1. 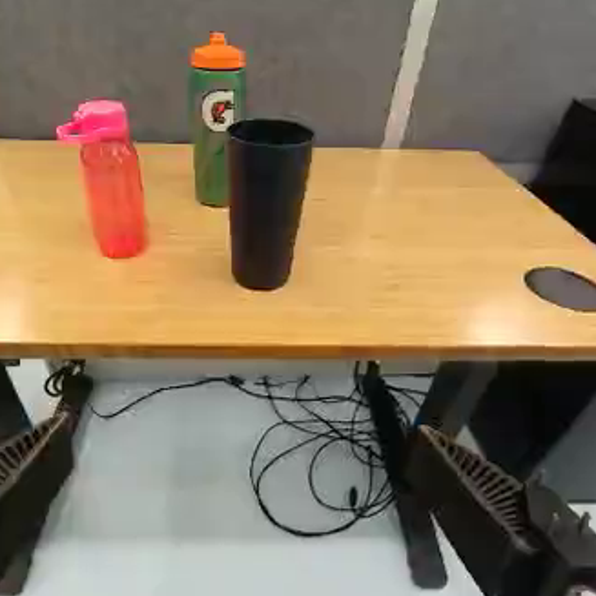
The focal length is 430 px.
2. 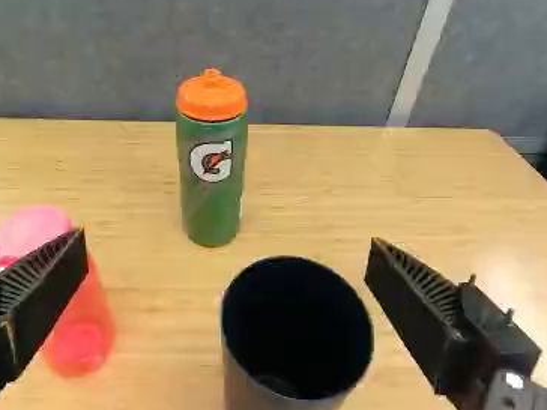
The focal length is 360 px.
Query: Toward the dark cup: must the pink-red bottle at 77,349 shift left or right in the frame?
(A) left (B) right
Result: B
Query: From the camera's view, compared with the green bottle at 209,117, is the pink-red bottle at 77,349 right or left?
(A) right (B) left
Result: B
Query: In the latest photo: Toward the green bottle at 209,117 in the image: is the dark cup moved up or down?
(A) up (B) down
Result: A
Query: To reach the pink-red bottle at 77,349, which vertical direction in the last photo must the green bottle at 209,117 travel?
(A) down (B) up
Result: A
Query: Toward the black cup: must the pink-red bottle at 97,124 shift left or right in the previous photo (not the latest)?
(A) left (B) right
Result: B
